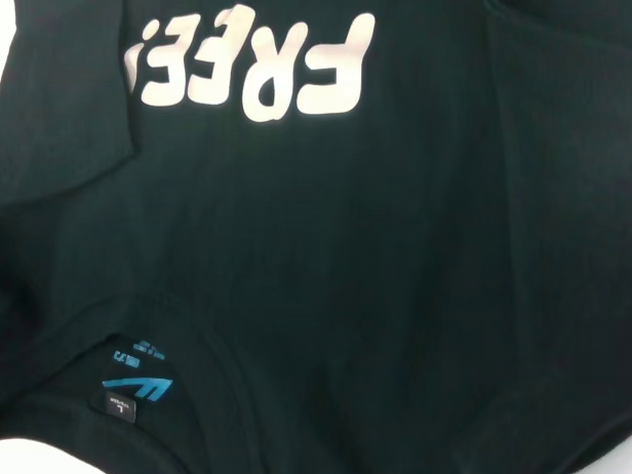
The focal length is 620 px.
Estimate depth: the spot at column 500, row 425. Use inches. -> 7.8 inches or so.
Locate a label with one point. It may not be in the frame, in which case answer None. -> column 137, row 385
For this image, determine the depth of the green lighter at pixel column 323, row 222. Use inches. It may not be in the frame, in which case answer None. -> None
